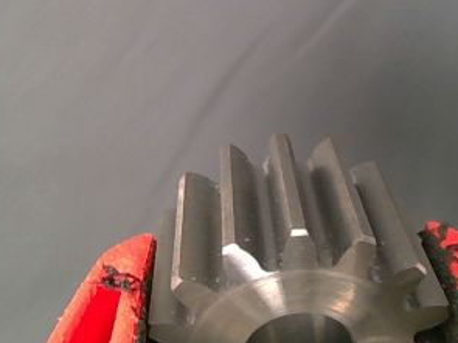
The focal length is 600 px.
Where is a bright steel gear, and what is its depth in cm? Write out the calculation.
Position in the image: (297, 289)
Endpoints: (154, 283), (446, 305)
Size in the image = sqrt((446 - 154)^2 + (305 - 283)^2) = 293 px
Physical size: about 4.0 cm
Distance from the camera = focal length * physical size / size in the image = 600 * 4.0 / 293 = 8.2 cm
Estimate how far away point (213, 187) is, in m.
0.10
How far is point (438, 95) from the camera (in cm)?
29.4
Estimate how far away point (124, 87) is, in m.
0.29
